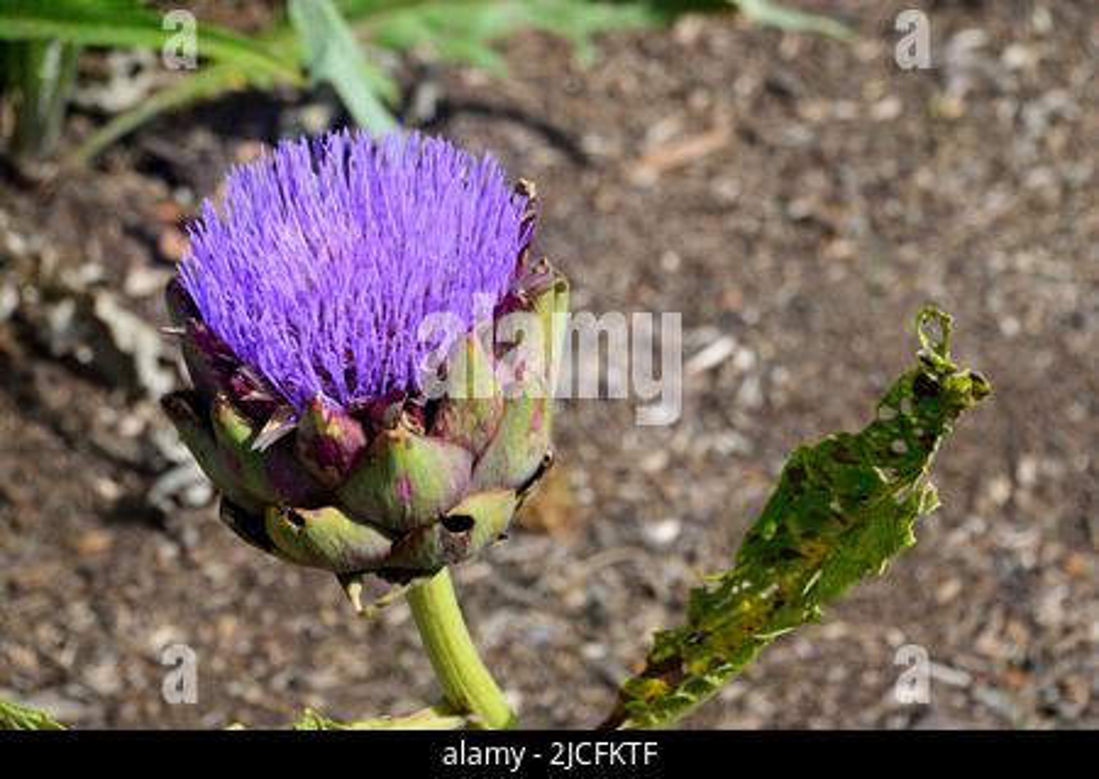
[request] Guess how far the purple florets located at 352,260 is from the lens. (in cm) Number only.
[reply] 69.3
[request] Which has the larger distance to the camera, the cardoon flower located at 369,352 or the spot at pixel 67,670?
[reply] spot at pixel 67,670
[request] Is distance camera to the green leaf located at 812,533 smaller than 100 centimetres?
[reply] yes
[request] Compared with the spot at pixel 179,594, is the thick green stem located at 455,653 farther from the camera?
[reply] no
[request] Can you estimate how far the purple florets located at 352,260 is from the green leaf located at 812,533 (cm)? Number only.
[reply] 14.1
